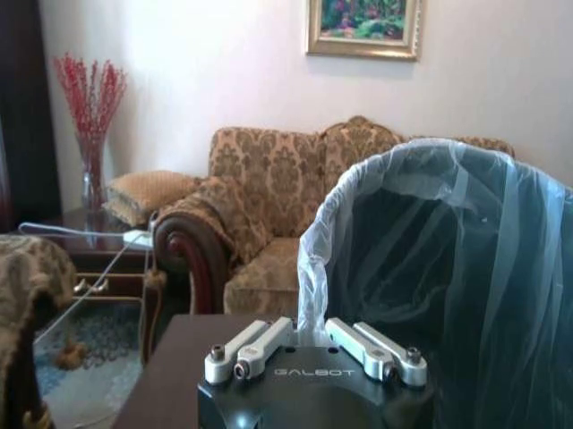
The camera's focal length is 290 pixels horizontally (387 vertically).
lens-to-spot at <87, 162> distance:
6.4ft.
dist the white liner @ <430, 258> to the spot at <192, 138>:
7.0ft.
lens-to-spot at <558, 172> distance:
7.7ft.
distance to the spot at <269, 42> minus distance to the white liner @ <430, 258>:
6.0ft.
camera depth of the spot at <60, 399>:
4.3ft.
distance camera to the spot at <199, 66>:
7.0ft.
the spot at <109, 203> depth (from camera):
5.9ft.
Distance (the spot at <269, 42>, the spot at <199, 66>):
1.7ft.
